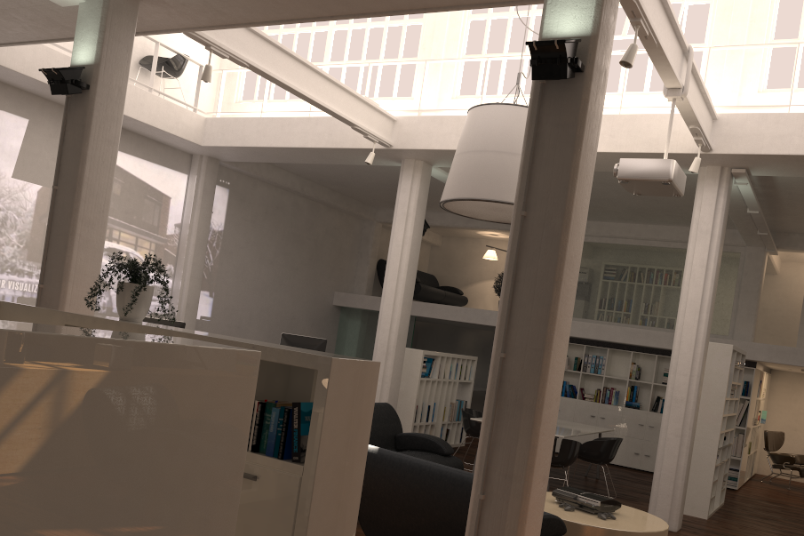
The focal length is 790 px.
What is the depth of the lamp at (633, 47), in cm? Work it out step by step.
Edges: (638, 24), (625, 68)
Actual size ~ 38.4 cm
Apparent size = sqrt((638 - 625)**2 + (68 - 24)**2) = 46 px
Distance from the camera = focal length * actual size / apparent size = 790 * 38.4 / 46 = 659.5 cm
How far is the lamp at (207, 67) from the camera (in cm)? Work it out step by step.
Edges: (211, 51), (209, 82)
Actual size ~ 35.5 cm
Apparent size = sqrt((211 - 209)**2 + (82 - 51)**2) = 31 px
Distance from the camera = focal length * actual size / apparent size = 790 * 35.5 / 31 = 904.7 cm
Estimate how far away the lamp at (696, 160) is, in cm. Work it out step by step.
Edges: (700, 145), (692, 173)
Actual size ~ 36.1 cm
Apparent size = sqrt((700 - 692)**2 + (173 - 145)**2) = 29 px
Distance from the camera = focal length * actual size / apparent size = 790 * 36.1 / 29 = 983.4 cm
